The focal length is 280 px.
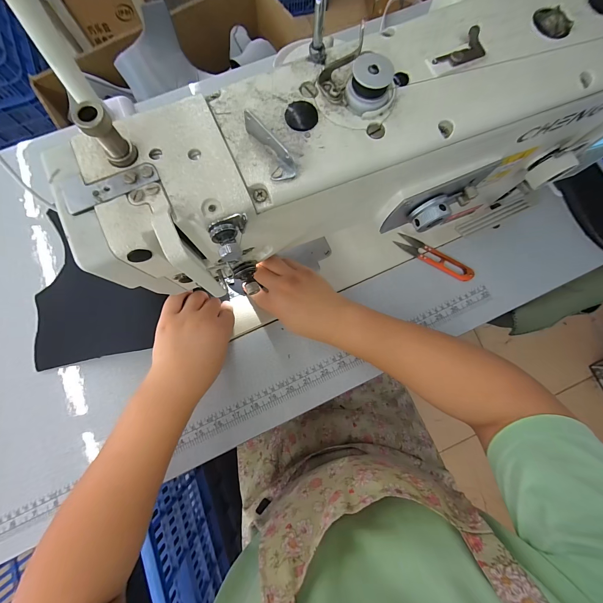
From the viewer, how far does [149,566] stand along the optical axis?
0.452 meters

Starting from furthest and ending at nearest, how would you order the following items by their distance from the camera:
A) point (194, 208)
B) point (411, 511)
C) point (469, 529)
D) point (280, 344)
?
point (280, 344) > point (411, 511) > point (469, 529) > point (194, 208)

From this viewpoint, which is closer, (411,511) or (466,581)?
(466,581)

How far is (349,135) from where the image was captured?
176 mm

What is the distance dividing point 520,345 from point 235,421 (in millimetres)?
1257

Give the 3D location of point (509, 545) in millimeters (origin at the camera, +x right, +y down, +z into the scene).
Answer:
(163, 191, 216)

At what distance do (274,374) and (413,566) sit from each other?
0.743ft

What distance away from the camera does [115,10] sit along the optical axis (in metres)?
1.059

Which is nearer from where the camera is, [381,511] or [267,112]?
[267,112]

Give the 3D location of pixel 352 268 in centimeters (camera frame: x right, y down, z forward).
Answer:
(7.5, -4.8, 40.2)

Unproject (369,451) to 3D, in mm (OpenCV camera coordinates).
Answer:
(112, 250, 459)

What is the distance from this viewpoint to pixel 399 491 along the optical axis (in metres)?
0.239

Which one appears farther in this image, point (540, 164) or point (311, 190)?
point (540, 164)

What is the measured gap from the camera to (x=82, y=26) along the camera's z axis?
1.082 metres

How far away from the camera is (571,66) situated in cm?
18.8

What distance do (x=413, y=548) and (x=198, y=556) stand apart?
0.613 meters

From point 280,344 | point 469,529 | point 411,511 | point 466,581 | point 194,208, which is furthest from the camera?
point 280,344

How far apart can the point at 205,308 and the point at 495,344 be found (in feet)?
4.256

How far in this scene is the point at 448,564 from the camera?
20.6cm

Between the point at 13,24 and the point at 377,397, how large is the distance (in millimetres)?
1777

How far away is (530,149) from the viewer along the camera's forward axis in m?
0.258

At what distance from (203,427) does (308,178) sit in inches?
12.89

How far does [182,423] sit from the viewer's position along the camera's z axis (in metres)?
0.284
